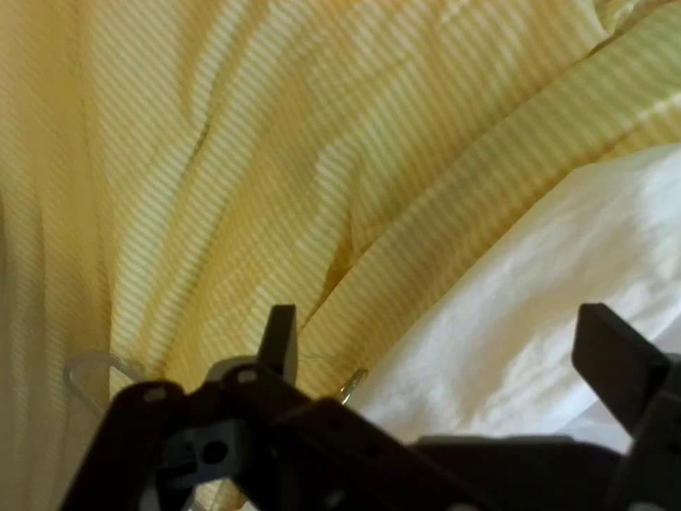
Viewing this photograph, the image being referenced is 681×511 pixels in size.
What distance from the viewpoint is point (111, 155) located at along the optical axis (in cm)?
46.8

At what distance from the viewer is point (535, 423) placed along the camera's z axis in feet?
0.989

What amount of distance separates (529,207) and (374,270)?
116 millimetres

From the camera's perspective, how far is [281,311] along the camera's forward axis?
0.148m

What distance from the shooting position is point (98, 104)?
1.528 ft

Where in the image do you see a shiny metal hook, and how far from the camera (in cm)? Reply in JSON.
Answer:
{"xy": [351, 387], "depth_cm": 37.8}

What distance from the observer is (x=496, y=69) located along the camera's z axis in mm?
333

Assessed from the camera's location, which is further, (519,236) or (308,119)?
(308,119)

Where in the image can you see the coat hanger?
[90, 358]

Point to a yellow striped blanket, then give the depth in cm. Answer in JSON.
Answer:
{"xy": [281, 191], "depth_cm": 41.6}

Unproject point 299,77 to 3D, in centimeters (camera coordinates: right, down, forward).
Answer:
(-3.2, -13.9, 40.7)

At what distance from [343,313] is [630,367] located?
0.268 m

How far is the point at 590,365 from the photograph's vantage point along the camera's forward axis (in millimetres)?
150

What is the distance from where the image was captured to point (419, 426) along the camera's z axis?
332mm

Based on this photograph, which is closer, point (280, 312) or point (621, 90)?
point (280, 312)

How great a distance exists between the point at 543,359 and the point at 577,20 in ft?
0.653

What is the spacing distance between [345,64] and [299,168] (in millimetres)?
83

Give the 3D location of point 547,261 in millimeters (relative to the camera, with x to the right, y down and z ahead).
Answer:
(108, 3, 273)

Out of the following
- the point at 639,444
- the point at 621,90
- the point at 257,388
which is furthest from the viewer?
the point at 621,90

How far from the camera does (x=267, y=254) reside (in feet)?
1.372
